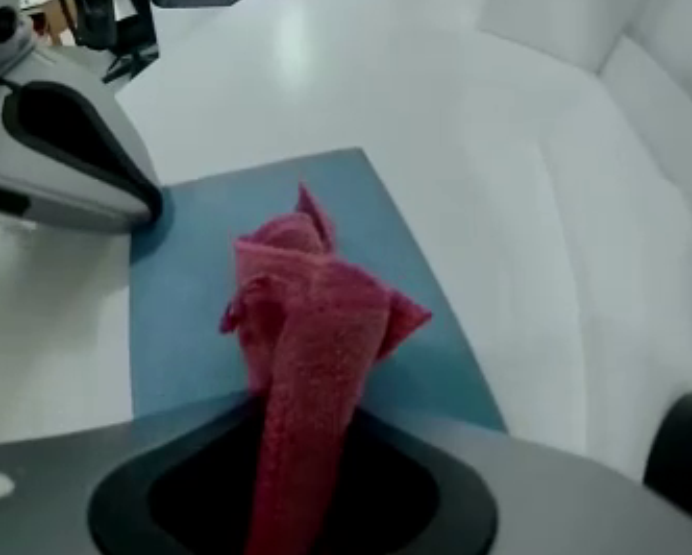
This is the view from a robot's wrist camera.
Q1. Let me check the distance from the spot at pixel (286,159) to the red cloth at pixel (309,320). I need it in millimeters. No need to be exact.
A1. 130

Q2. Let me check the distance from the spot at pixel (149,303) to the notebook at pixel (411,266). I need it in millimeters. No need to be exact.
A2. 130

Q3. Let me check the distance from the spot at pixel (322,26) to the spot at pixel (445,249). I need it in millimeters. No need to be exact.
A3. 325

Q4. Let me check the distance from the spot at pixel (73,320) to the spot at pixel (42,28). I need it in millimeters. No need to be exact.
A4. 3690

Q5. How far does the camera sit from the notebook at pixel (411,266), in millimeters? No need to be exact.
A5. 161

